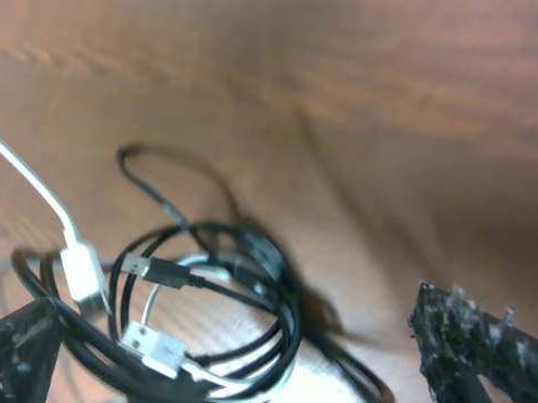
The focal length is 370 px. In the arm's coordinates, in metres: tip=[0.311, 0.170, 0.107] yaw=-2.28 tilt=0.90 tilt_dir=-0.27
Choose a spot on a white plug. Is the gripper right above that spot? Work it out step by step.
White plug: at (82, 274)
Spot straight below the gripper: (330, 334)
Error right in the image ~ -0.044 m
Error up in the image ~ 0.016 m
Image right, in the arm's axes = (cos(yaw), sin(yaw)) = (cos(-2.28), sin(-2.28)) = (-0.651, -0.759)
Image up, in the arm's axes = (-sin(yaw), cos(yaw)) = (0.759, -0.651)
Move = error right * image right + error up * image up = -0.044 * (-0.651, -0.759) + 0.016 * (0.759, -0.651) = (0.041, 0.023) m
Target = tip + move = (0.311, 0.170) + (0.041, 0.023) = (0.352, 0.193) m
Distance to move = sqrt(0.041**2 + 0.023**2) = 0.047 m
Lined up (within 0.02 m)? 0.047 >= 0.02, so no
